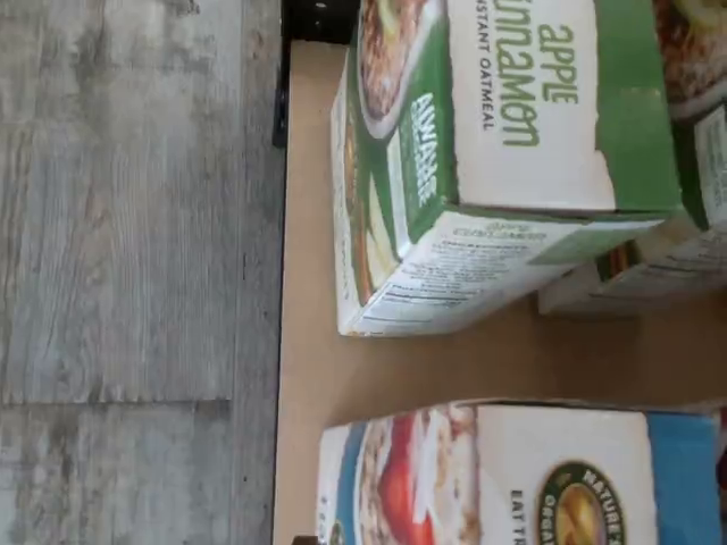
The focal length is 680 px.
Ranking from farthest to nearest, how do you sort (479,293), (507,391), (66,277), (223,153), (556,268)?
(223,153)
(66,277)
(507,391)
(479,293)
(556,268)

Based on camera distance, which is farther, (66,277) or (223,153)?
(223,153)

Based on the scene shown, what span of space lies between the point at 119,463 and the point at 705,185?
0.34m

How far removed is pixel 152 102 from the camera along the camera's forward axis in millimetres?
461

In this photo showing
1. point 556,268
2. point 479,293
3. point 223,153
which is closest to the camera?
point 556,268

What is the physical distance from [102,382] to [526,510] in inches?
12.91

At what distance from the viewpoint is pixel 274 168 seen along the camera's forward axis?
461 mm

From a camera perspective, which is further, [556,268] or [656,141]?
[556,268]

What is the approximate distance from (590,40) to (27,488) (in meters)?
0.38

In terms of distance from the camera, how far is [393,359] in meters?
0.36

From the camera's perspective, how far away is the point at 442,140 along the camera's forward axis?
17.1 cm

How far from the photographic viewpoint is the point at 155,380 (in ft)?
1.36

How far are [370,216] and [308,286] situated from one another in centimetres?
12.2

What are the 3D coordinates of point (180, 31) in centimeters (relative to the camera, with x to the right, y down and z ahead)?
(-13.3, -17.5, 47.6)

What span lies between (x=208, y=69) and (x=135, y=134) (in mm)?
67

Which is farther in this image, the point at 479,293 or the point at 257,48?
the point at 257,48

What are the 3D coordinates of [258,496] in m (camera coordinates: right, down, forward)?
(-0.068, 0.126, 0.408)

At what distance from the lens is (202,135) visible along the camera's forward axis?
460mm

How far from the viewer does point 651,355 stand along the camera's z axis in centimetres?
38.2

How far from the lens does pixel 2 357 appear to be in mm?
408

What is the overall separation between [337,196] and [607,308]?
0.15m

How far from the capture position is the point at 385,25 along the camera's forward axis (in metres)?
0.22

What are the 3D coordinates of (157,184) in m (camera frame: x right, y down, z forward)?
(-0.140, -0.065, 0.447)
